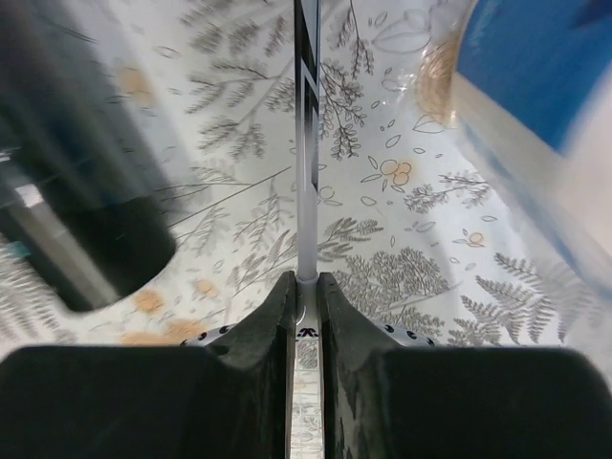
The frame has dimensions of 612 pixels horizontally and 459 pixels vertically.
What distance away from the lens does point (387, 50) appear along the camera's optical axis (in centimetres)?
16.9

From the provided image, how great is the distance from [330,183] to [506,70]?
10.4 centimetres

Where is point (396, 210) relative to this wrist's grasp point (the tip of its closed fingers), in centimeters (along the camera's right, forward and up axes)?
(5.1, 6.5, 3.2)

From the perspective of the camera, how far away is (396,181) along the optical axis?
0.671ft

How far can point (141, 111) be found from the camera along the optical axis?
18.7 centimetres

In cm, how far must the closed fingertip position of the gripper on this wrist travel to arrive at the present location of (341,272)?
9.3

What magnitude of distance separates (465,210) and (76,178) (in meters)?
0.195

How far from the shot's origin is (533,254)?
22.9cm

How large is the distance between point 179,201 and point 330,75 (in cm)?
10.9

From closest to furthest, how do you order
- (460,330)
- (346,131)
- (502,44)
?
(502,44)
(346,131)
(460,330)

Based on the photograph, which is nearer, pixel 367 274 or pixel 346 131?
pixel 346 131

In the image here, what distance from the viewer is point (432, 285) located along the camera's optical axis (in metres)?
0.244

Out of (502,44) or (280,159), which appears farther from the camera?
(280,159)

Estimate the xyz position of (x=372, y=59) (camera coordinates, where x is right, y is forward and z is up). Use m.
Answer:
(0.029, 0.172, 0.080)

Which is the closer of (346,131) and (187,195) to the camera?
(346,131)

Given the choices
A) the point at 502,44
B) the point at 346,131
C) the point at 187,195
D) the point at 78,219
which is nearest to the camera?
the point at 502,44

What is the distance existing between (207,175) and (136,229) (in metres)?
0.049

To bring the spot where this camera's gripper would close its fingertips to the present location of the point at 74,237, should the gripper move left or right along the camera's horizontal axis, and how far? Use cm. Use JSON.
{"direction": "left", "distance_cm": 9.8}

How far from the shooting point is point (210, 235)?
22.7 centimetres

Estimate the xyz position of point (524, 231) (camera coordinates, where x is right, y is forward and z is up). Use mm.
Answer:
(127, 220, 1)

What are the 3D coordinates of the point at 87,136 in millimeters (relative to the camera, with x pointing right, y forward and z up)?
(-95, 159, 42)

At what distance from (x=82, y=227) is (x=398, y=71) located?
15.7 cm

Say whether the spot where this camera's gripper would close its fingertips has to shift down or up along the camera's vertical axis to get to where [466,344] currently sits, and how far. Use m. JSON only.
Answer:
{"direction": "down", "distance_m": 0.062}

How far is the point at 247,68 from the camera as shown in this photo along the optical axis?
175 mm

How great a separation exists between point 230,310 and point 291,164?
11.7 cm

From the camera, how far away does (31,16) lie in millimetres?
142

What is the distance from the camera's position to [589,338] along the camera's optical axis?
26.7 cm
